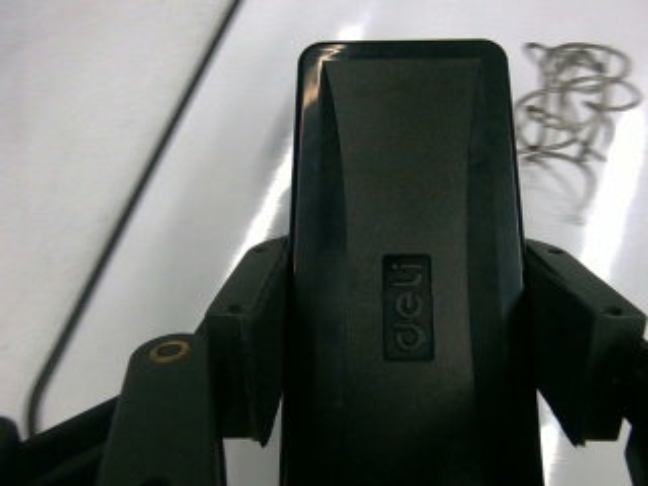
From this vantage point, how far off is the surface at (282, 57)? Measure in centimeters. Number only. 13.9
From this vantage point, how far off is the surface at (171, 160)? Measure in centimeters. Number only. 13.6
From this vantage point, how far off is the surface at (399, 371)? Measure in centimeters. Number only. 7.4
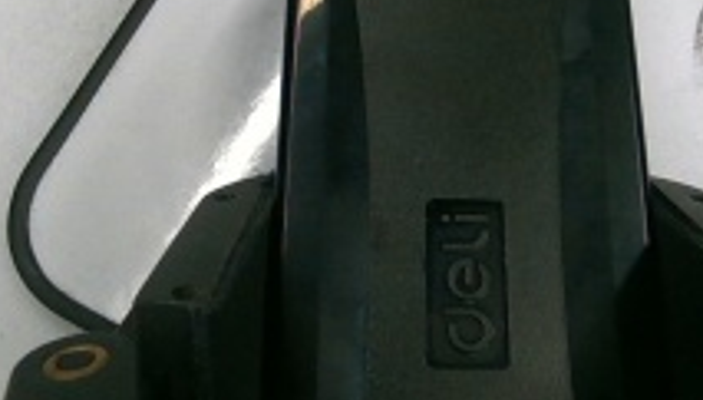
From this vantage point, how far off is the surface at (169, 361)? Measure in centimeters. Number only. 6.6
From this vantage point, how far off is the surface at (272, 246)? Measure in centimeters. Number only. 8.3
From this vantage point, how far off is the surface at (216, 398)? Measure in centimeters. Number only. 6.7
